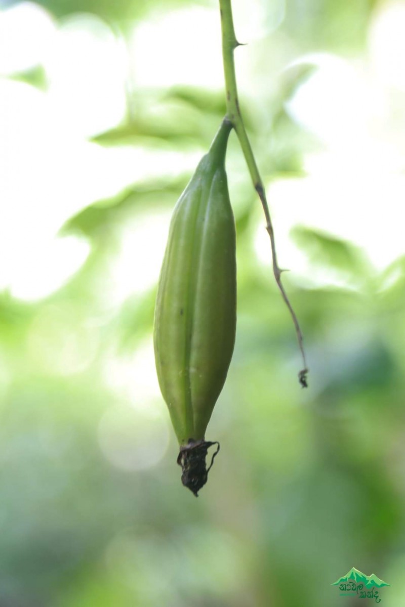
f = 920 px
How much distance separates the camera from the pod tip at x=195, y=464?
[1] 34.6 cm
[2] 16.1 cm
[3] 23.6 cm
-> [2] 16.1 cm
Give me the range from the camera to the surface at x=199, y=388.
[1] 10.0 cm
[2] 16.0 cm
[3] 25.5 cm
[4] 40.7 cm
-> [2] 16.0 cm
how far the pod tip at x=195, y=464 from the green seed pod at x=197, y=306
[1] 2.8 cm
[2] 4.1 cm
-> [1] 2.8 cm
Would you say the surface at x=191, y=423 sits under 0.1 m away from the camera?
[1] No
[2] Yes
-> [1] No
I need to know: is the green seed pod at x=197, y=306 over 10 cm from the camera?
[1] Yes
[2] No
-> [1] Yes
